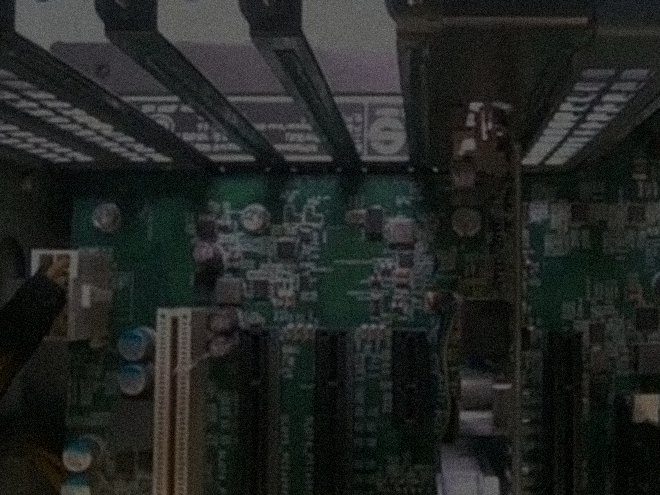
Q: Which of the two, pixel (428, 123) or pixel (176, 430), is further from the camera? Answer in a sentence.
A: I think pixel (176, 430).
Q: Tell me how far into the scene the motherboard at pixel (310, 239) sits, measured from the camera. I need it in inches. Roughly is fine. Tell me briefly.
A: Close to 9 inches.
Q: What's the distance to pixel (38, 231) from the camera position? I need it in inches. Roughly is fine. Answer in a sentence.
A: I'd estimate 9 inches.
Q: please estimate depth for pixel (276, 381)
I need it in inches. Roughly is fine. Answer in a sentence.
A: The depth is 8 inches.
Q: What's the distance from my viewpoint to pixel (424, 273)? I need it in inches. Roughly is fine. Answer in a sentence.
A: It's about 8 inches away.
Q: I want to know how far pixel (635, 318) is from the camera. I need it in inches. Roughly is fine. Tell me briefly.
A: Somewhere near 8 inches.
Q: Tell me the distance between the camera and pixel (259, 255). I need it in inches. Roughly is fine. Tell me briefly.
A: 9 inches.
